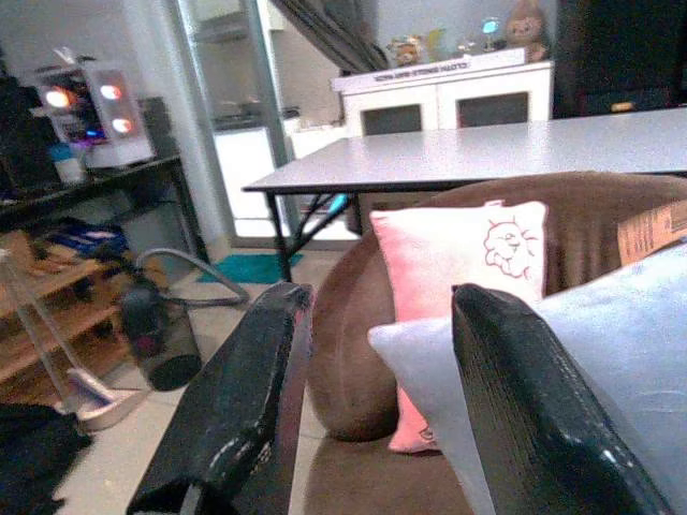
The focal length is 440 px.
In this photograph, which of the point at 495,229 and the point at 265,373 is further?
the point at 495,229

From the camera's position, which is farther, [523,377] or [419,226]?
[419,226]

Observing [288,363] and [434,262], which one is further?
[434,262]

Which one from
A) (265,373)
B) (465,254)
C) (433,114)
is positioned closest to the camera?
(265,373)

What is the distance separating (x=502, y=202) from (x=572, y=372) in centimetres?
80.7

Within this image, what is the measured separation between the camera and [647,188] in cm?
74.6

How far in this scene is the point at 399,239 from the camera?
686 mm

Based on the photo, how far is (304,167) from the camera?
4.214 ft

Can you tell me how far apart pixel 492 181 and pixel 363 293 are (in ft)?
1.187

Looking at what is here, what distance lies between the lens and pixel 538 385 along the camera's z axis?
6.3cm

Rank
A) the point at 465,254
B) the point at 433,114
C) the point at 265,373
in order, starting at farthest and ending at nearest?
1. the point at 433,114
2. the point at 465,254
3. the point at 265,373

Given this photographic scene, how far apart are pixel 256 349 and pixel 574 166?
99.9cm

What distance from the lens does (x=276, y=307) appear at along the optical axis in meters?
0.081

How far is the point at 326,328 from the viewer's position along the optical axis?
72.8 cm

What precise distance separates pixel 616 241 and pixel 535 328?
78.4 cm

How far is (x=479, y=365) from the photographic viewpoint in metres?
0.084

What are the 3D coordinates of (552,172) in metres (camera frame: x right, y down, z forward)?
(0.419, -0.175, 0.895)

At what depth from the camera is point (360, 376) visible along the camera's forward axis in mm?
712

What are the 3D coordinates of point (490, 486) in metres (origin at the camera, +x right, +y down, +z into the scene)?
(0.027, 0.044, 0.083)

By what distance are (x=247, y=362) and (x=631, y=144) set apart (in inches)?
47.58

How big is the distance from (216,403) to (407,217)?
645 mm

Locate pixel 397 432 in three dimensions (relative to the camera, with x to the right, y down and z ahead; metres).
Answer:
(0.079, 0.282, 0.700)

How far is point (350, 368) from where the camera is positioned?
0.711 m
